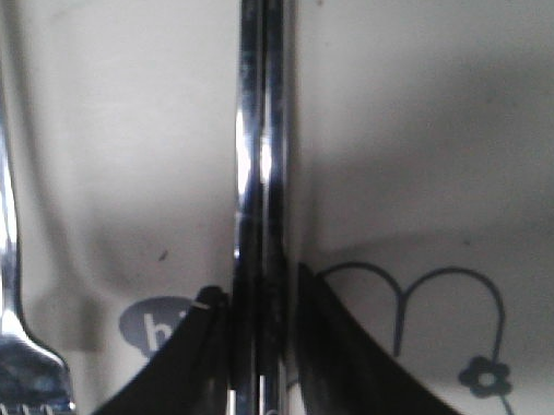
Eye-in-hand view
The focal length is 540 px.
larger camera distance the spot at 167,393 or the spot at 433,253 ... spot at 433,253
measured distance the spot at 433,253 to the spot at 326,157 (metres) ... 0.033
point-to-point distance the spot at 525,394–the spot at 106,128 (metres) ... 0.114
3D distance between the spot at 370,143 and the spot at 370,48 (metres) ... 0.020
